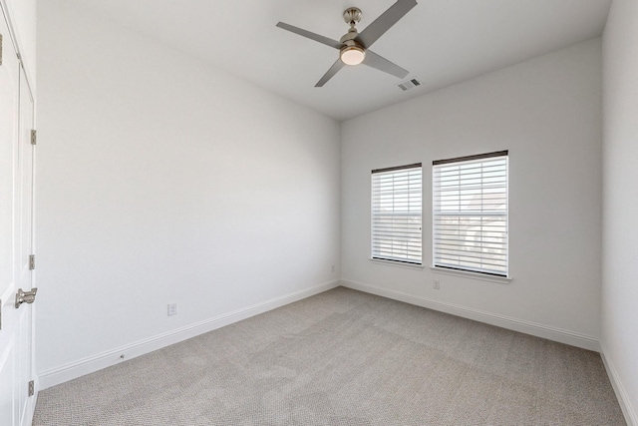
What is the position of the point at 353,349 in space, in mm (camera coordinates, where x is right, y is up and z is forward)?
(339, -1345, 2646)

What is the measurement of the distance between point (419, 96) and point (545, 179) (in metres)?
1.90

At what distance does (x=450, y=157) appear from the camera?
139 inches

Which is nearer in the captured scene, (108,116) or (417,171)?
(108,116)

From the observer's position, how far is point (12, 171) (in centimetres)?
129

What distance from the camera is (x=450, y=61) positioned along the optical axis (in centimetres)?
299

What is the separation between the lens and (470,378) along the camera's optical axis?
2.17 metres

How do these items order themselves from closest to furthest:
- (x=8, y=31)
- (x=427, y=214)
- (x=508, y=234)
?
1. (x=8, y=31)
2. (x=508, y=234)
3. (x=427, y=214)

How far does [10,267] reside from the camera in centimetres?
124

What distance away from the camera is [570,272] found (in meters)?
2.72

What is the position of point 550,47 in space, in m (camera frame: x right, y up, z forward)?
(2.36, 1.68, 2.73)

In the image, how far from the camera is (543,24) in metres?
2.41

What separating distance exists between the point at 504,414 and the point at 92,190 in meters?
3.55

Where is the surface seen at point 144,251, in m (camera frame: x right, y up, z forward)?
(-1.68, -0.37, 2.58)

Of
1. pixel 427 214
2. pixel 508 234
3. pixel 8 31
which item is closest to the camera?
pixel 8 31

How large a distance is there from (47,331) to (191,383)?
1.19 metres

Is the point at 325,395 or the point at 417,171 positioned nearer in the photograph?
the point at 325,395

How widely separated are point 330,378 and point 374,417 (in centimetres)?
50

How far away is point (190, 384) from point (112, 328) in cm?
94

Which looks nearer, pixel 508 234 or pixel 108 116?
pixel 108 116

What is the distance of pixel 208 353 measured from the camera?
257cm

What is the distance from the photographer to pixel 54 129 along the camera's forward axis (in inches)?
83.0

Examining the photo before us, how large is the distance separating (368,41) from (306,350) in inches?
110
